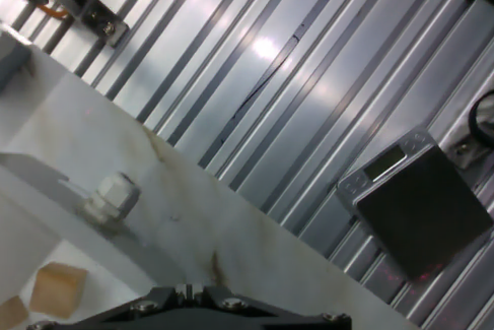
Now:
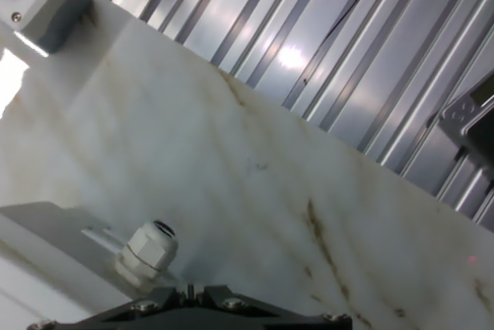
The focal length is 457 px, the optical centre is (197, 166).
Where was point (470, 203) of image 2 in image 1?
[357, 267]
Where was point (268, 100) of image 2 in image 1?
[185, 158]
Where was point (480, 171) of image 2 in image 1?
[369, 238]
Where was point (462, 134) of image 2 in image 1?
[353, 205]
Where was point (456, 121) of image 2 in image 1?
[349, 193]
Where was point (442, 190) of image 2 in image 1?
[333, 253]
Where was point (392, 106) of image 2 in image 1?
[295, 173]
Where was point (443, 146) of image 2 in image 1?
[337, 213]
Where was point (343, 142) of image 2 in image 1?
[249, 202]
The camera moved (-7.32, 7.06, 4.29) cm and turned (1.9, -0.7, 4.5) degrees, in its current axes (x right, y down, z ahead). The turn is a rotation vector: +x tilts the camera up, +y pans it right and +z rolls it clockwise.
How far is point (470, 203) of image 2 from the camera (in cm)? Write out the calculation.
Same point in image 1: (357, 267)
Lens distortion: small
With the camera's turn undone = (357, 267) rotated by (-1.9, 0.7, -4.5) degrees = (373, 270)
Disparity in x = 373 - 470 = -97 px
Pixels from centre = 373 - 197 = 176 px
Depth = (focal length * move right - pixels from centre * move ahead) / disparity = (457 * (-7.32) - 176 * 4.29) / (-97) = (-3345.24 - 755.04) / (-97) = -4100.28 / (-97) = 42.3 cm
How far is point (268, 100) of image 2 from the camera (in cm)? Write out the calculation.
Same point in image 1: (185, 158)
Lens distortion: small
With the camera's turn undone = (185, 158) rotated by (-1.9, 0.7, -4.5) degrees = (191, 174)
Disparity in x = 191 - 268 = -77 px
Pixels from centre = 191 - 197 = -6 px
Depth = (focal length * move right - pixels from centre * move ahead) / disparity = (457 * (-7.32) - (-6) * 4.29) / (-77) = (-3345.24 - (-25.74)) / (-77) = -3319.5 / (-77) = 43.1 cm
